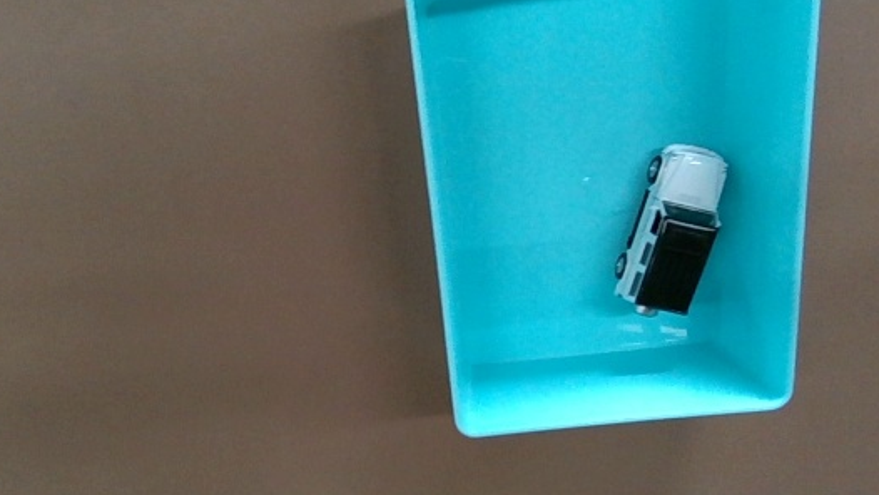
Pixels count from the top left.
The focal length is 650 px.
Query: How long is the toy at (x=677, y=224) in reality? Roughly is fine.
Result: I'd put the toy at (x=677, y=224) at 5 in.
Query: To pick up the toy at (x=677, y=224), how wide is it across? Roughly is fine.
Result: About 2 in.
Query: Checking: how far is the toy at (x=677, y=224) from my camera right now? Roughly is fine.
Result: I'd say 19 in.
